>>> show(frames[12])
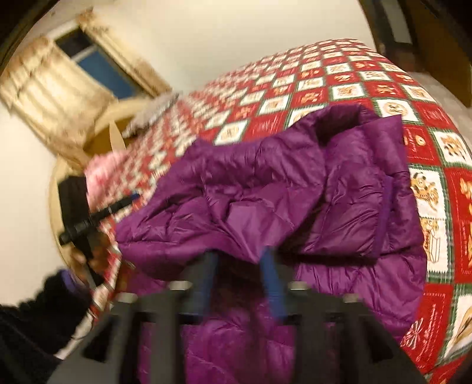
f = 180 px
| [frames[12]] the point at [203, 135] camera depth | 50.2 centimeters |
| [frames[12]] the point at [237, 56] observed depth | 152.0 centimeters |
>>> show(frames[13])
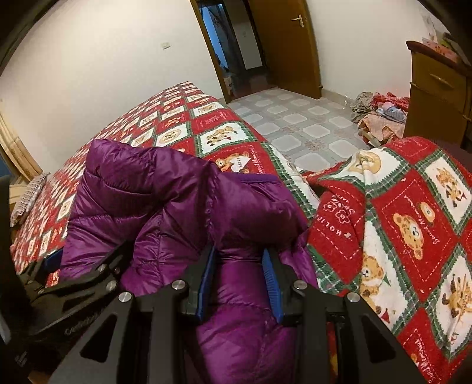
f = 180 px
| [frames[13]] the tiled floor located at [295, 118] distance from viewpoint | 149.2 centimeters |
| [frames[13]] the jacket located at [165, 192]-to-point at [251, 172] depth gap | 8.7 centimeters |
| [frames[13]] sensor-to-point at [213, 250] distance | 10.6 centimeters |
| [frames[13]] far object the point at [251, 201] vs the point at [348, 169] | the point at [348, 169] |
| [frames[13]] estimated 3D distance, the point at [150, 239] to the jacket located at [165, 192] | 3.8 centimeters |
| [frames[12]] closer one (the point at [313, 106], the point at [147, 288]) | the point at [147, 288] |
